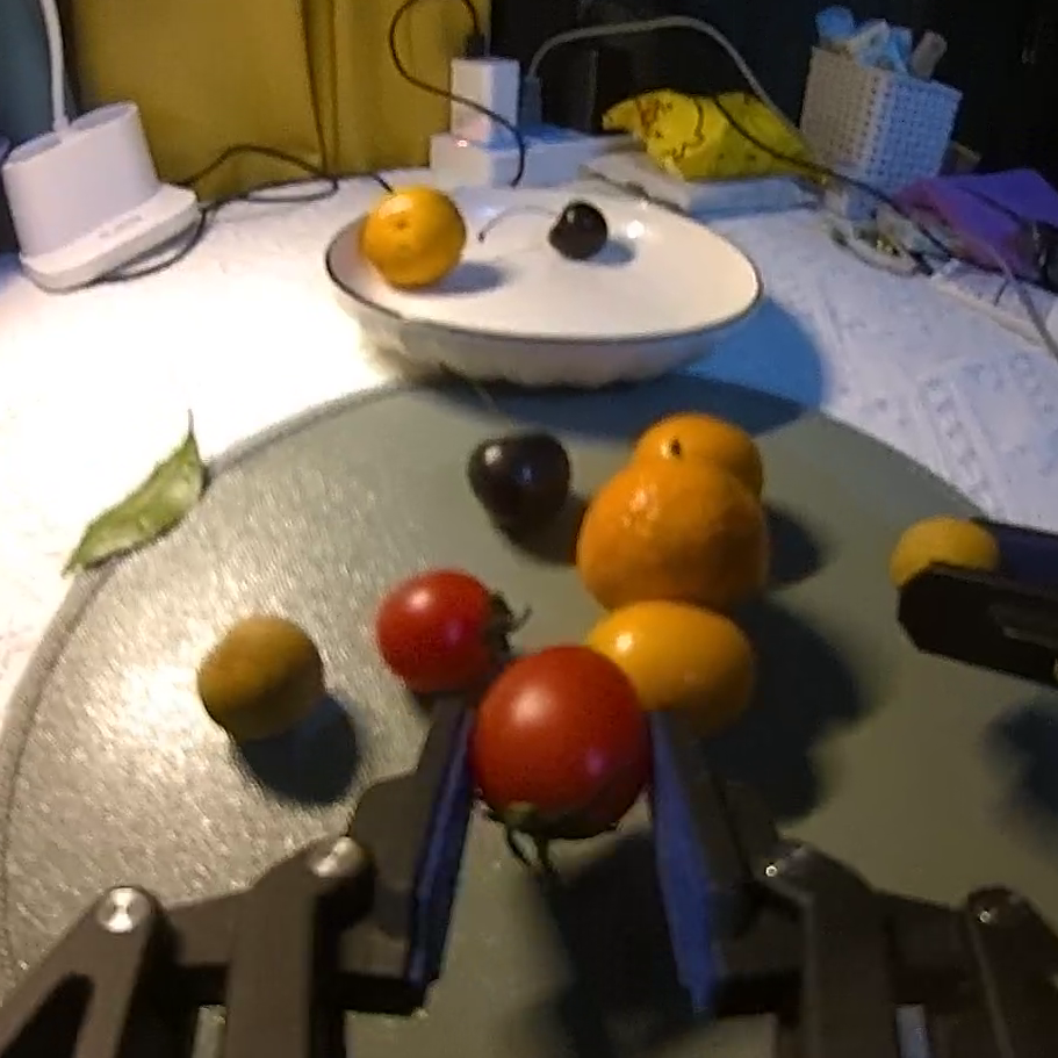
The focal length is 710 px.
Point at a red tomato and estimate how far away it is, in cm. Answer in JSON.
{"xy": [561, 742], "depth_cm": 10.5}
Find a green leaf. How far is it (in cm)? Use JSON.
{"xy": [143, 510], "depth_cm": 18.7}
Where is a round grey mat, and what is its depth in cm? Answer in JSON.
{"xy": [909, 822], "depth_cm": 14.4}
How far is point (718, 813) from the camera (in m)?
0.09
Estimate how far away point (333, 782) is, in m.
0.14
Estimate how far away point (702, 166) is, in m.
0.39
